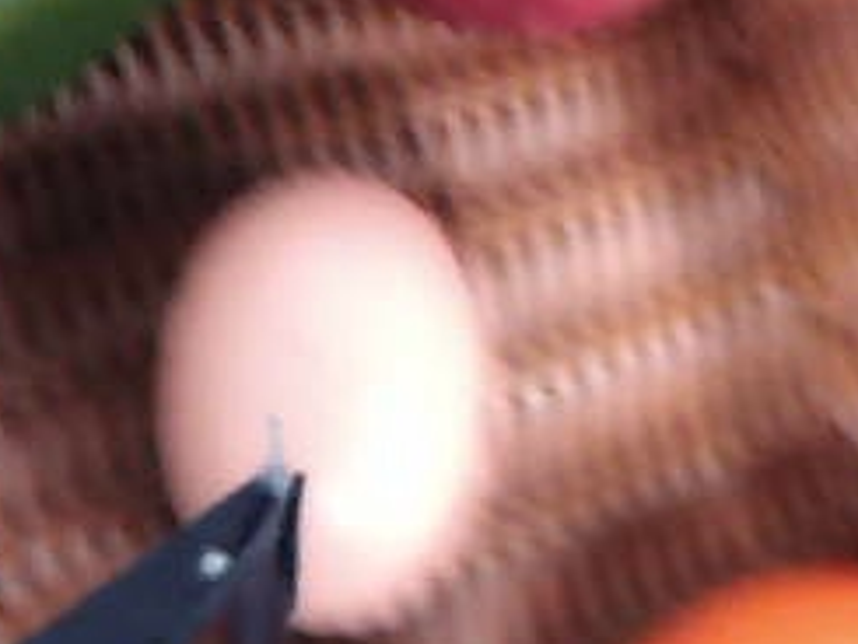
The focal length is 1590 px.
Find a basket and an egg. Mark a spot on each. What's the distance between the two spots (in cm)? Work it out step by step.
Basket: pixel (817, 246), depth: about 25.1 cm
Egg: pixel (320, 334), depth: about 20.6 cm
Difference across the image: about 6.9 cm
Depth difference = 25.1 - 20.6 = 4.5 cm
Straight-line distance = sqrt(difference across the image^2 + depth difference^2) = sqrt(6.9^2 + 4.5^2) = 8.2 cm
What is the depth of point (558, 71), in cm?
25.7
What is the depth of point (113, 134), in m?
0.243
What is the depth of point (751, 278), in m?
0.256
